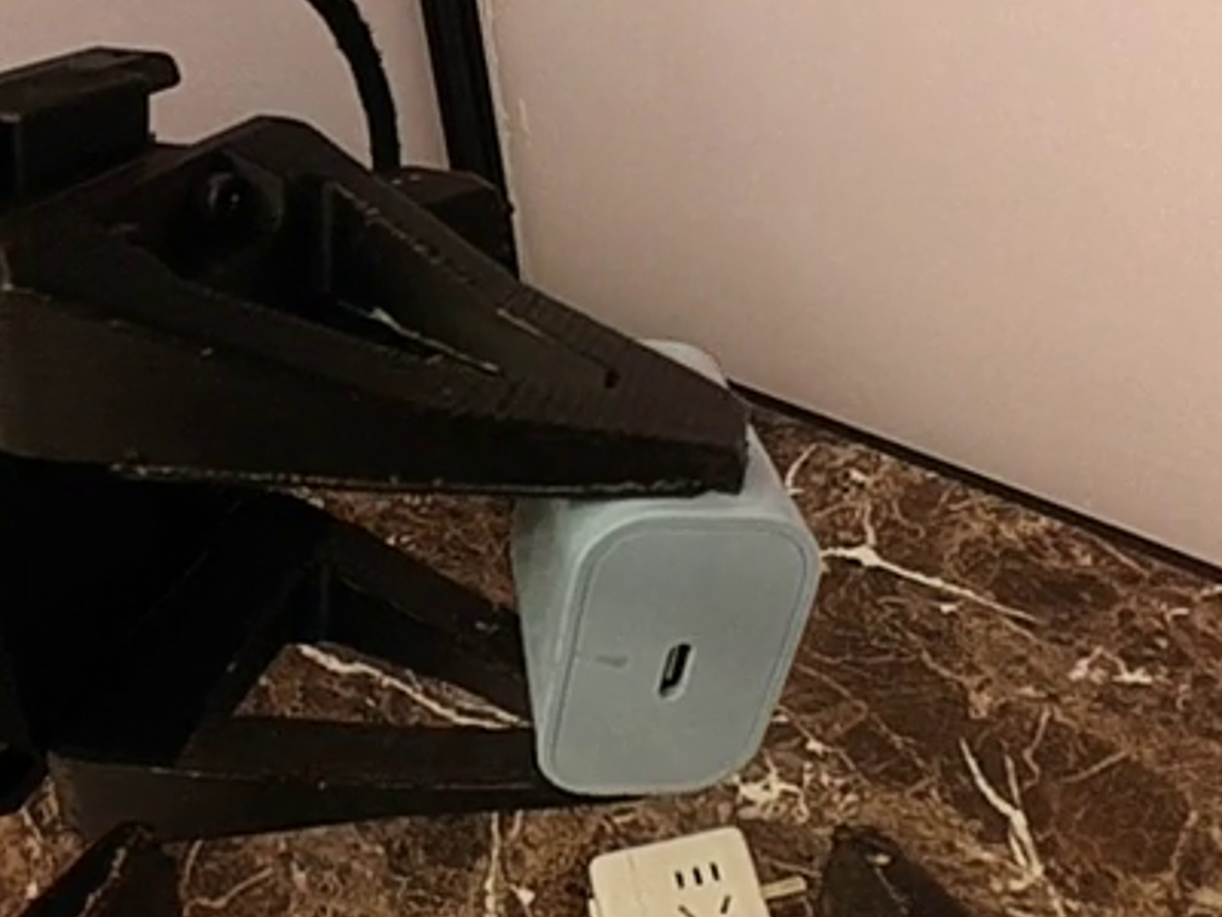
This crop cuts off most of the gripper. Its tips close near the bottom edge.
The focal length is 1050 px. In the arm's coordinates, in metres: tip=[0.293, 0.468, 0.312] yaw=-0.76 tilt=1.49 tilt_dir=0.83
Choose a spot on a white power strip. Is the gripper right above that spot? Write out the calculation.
White power strip: pixel (679, 909)
Where the gripper would land: below the picture
Gap right in the picture ≈ 0.027 m
Gap up in the picture ≈ 0.129 m
Picture right, in the arm's axes = (cos(yaw), sin(yaw)) = (cos(-0.76), sin(-0.76)) = (0.725, -0.689)
Picture up, in the arm's axes = (-sin(yaw), cos(yaw)) = (0.689, 0.725)
Move = gap right · picture right + gap up · picture up = 0.027 · (0.725, -0.689) + 0.129 · (0.689, 0.725) = (0.108, 0.075) m
Goal = tip + move = (0.293, 0.468) + (0.108, 0.075) = (0.401, 0.543) m
Distance to move = √(0.108² + 0.075²) = 0.131 m
Lined up (within 0.02 m)? 0.131 ≥ 0.02, so no
